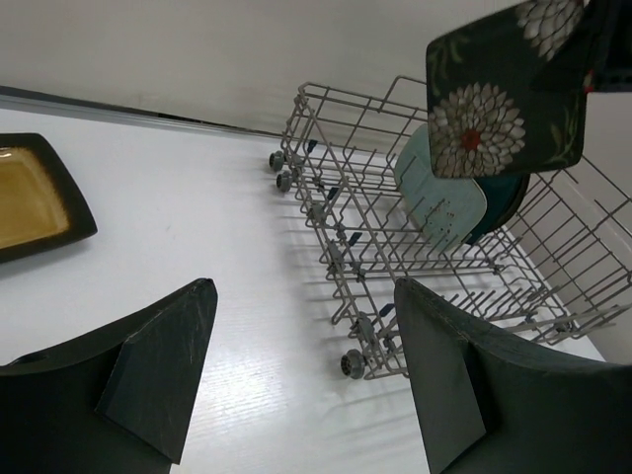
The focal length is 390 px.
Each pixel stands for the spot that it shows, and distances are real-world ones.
Compute the norm of the vector from the spot at column 69, row 212 to the spot at column 169, row 349. Answer in a sentence. That's roughly 43.5 centimetres.
What distance is the spot at column 80, row 115 from the camera at? Tell me briefly. Roughly 58.6 centimetres from the viewpoint.
Which object lies further away from the lens, the spot at column 522, row 46 or the spot at column 169, row 349? Answer in a sentence. The spot at column 522, row 46 is deeper.
Determine whether the spot at column 531, row 127 is located at a distance greater than 90 centimetres from the camera. (yes/no) No.
